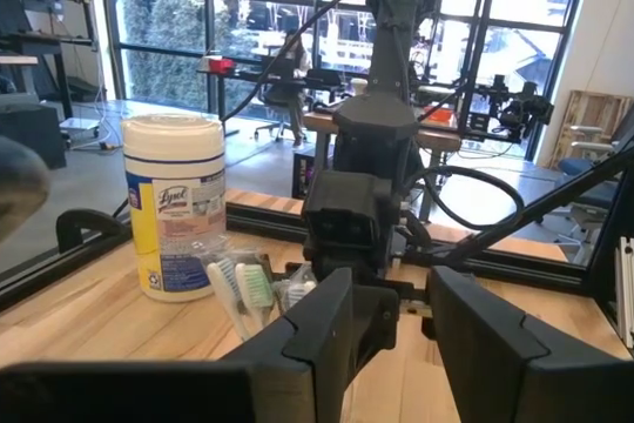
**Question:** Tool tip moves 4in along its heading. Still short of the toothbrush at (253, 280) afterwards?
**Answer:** Yes

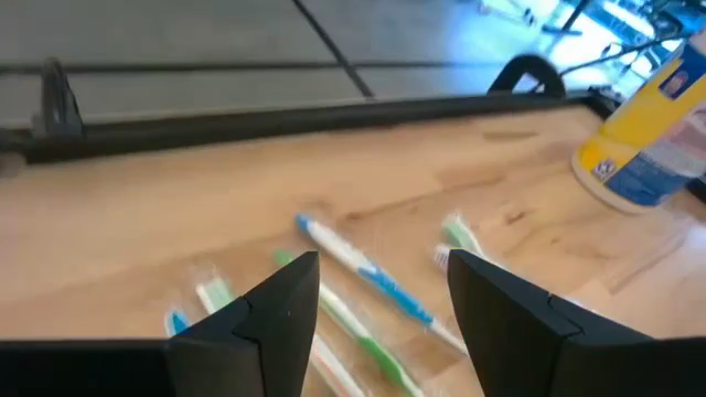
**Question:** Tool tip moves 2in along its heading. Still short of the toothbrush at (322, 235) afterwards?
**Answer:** Yes

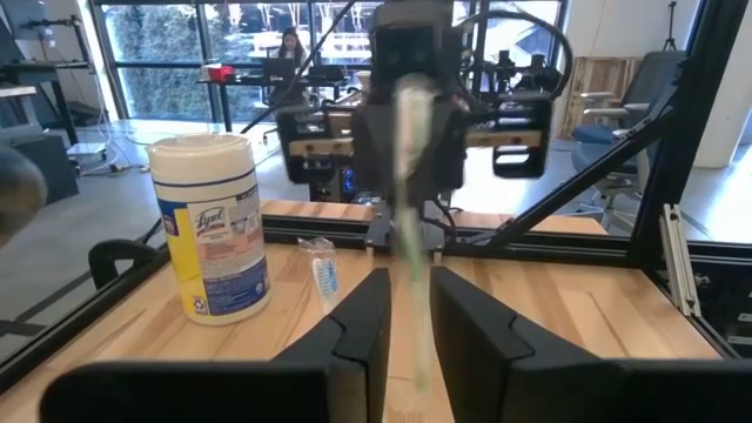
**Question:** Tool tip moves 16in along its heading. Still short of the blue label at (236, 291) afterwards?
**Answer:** No

